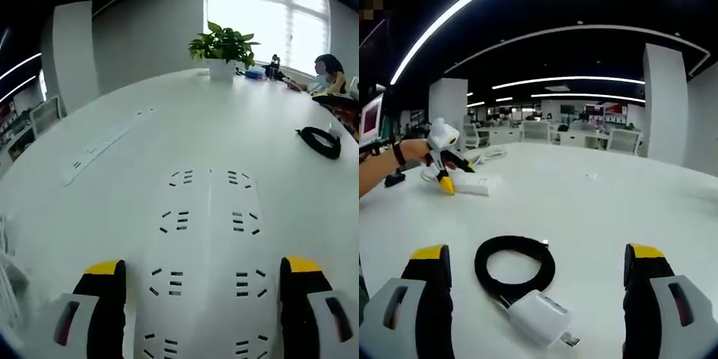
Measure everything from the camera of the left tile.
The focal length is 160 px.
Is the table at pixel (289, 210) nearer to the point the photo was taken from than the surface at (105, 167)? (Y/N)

Y.

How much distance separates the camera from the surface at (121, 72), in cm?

231.3cm.

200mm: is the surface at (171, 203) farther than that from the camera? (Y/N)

N.

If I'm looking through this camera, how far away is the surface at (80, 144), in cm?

29.3cm.

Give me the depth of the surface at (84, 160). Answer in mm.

237mm.

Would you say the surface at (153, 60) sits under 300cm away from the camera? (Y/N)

Y.

